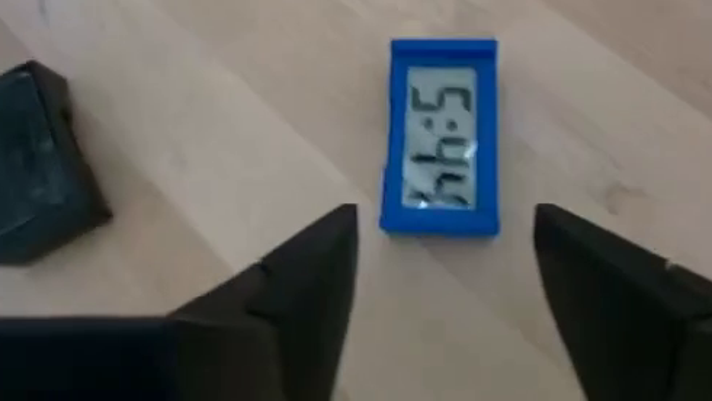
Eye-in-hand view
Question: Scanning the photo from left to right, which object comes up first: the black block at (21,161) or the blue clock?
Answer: the black block

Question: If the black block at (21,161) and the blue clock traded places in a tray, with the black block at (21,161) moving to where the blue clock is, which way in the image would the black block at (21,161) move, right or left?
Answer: right

